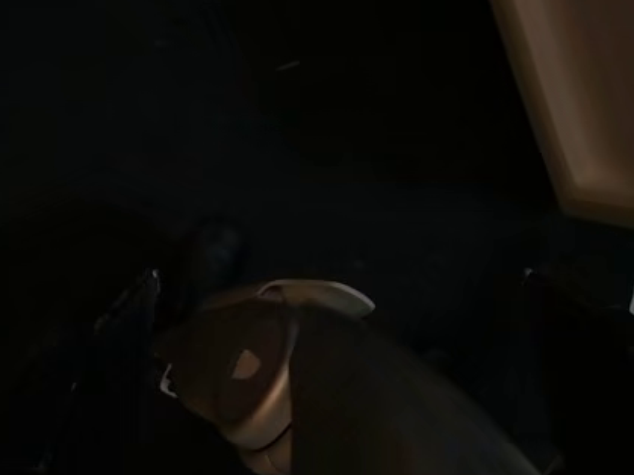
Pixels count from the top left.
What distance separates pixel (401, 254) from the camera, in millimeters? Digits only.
679
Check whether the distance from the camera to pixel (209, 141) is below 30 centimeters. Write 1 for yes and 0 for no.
0
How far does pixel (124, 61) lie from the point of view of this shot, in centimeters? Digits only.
56.2
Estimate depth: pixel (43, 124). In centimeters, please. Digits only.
54.9
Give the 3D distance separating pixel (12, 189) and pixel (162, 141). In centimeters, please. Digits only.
14.3
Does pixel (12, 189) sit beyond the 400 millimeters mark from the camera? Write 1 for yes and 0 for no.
1
